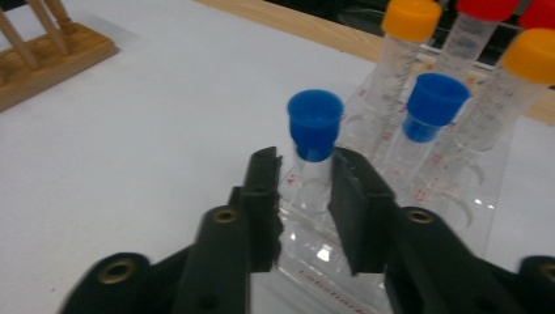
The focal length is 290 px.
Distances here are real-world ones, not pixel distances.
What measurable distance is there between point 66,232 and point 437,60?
0.240 metres

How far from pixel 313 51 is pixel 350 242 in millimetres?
273

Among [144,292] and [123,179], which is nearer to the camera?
[144,292]

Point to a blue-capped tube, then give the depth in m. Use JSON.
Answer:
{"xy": [313, 153], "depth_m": 0.074}

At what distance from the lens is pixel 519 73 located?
0.340 feet

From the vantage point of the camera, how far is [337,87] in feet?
0.902

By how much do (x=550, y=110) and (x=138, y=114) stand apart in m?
0.400

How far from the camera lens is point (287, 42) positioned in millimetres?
326

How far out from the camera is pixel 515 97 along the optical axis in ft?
0.359

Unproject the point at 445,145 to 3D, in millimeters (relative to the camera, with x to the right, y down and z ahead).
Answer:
(82, -5, 137)

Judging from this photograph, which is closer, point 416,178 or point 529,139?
point 416,178

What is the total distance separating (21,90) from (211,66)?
169 mm

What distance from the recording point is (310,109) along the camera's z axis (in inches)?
2.74

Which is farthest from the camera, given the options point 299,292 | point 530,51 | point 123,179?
point 123,179

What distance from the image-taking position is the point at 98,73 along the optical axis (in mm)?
285

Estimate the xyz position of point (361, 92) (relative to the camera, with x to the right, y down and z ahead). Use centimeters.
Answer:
(4.8, -3.6, 16.0)

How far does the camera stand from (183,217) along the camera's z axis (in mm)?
187

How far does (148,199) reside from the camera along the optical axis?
19.5cm
